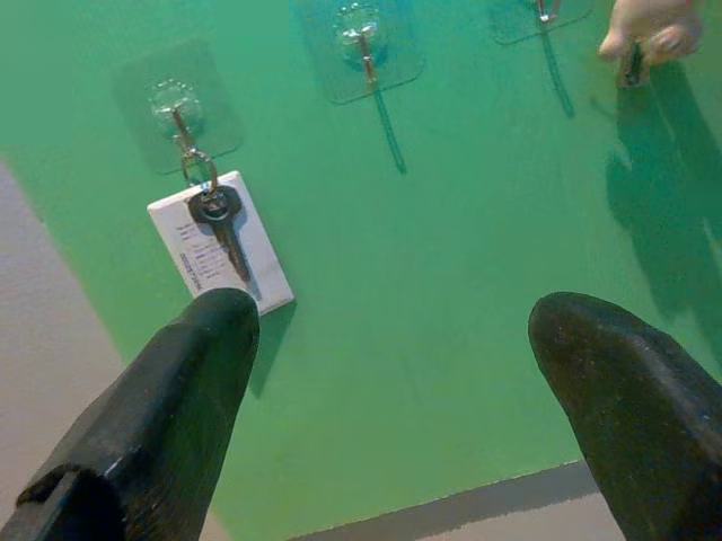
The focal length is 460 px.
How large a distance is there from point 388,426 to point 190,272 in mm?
166

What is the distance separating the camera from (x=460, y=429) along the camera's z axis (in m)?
0.319

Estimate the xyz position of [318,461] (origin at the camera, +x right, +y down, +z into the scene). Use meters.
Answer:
(-0.032, 0.129, 0.321)

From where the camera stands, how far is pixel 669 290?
0.941 ft

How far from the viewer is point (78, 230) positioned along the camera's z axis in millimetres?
247

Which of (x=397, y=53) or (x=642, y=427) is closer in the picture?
(x=642, y=427)

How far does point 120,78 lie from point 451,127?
168 mm

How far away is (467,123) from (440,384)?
164 millimetres

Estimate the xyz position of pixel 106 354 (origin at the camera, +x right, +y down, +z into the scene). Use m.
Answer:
(-0.161, 0.048, 0.285)

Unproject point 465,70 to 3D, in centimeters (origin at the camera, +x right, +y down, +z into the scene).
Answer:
(5.1, -10.6, 23.2)

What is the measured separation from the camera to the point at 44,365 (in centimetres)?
28.6

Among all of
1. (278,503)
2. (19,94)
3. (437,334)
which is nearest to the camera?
(19,94)

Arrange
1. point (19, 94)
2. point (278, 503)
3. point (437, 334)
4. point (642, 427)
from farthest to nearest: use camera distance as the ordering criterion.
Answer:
1. point (278, 503)
2. point (437, 334)
3. point (19, 94)
4. point (642, 427)

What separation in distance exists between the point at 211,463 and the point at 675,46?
10.04 inches

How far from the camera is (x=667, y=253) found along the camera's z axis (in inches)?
10.89

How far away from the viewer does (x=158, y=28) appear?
21.3cm

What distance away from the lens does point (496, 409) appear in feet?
1.030

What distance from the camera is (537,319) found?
3.90 inches

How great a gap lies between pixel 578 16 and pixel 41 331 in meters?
0.348

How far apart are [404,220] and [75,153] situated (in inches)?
6.90

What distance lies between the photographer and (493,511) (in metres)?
0.363

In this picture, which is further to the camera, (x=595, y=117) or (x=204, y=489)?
(x=595, y=117)

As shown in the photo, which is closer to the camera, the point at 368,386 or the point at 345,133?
the point at 345,133
